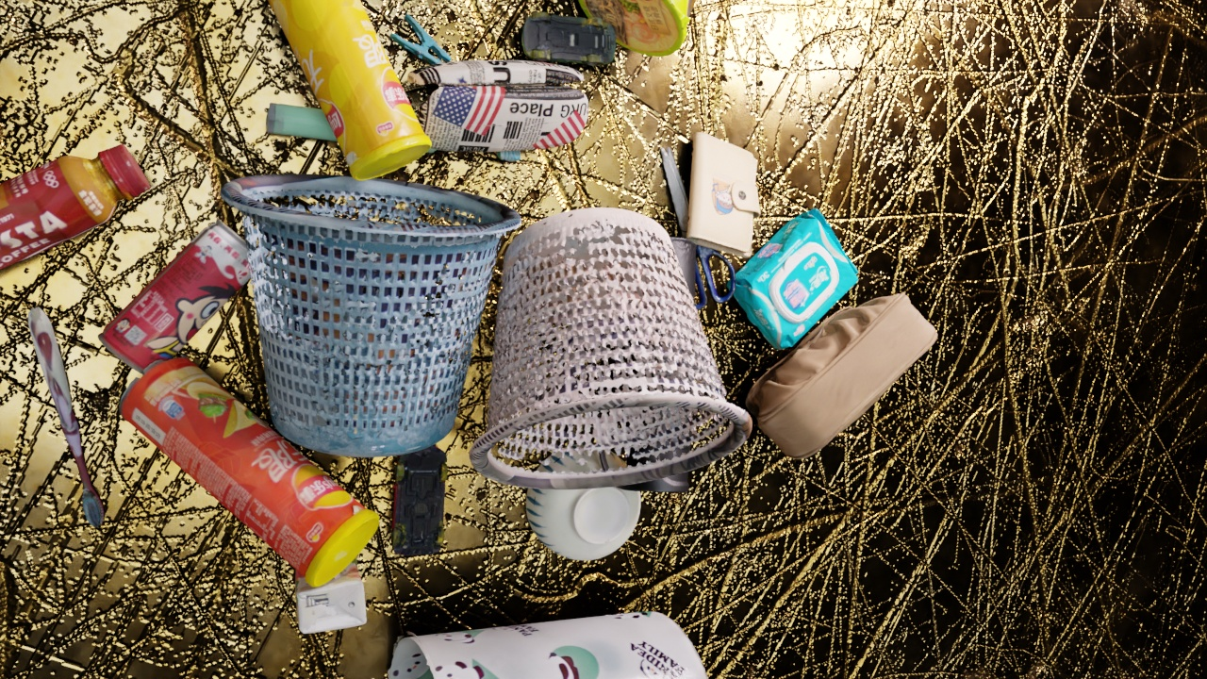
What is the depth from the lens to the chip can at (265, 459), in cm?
68.9
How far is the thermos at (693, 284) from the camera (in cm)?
83.8
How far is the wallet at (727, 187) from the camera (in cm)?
88.7
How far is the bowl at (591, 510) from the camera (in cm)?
85.9
